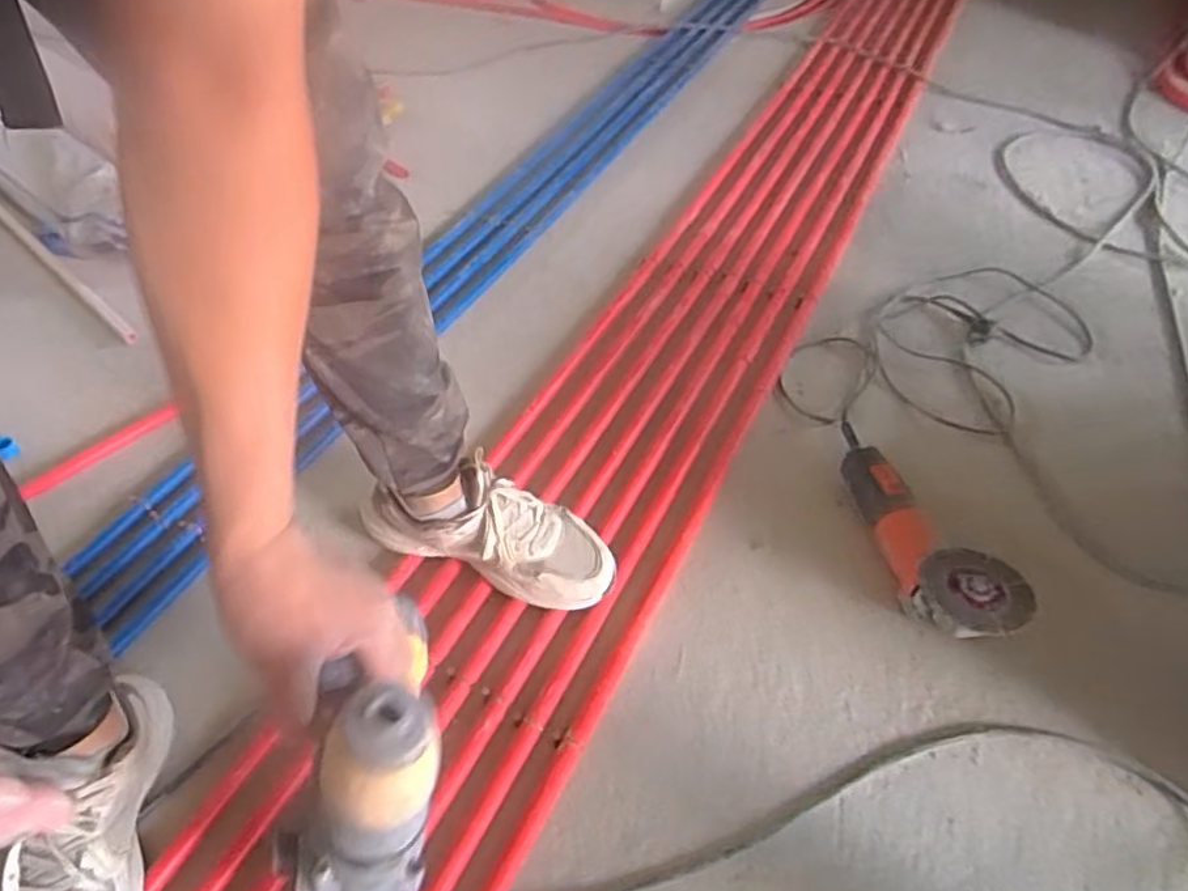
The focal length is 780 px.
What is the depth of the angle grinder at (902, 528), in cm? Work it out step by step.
Opposite edges: (842, 434), (1037, 607)
True span ~ 29.0 cm
Apparent span = sqrt((1037 - 842)**2 + (607 - 434)**2) = 261 px
Distance = focal length * true span / apparent span = 780 * 29.0 / 261 = 86.7 cm
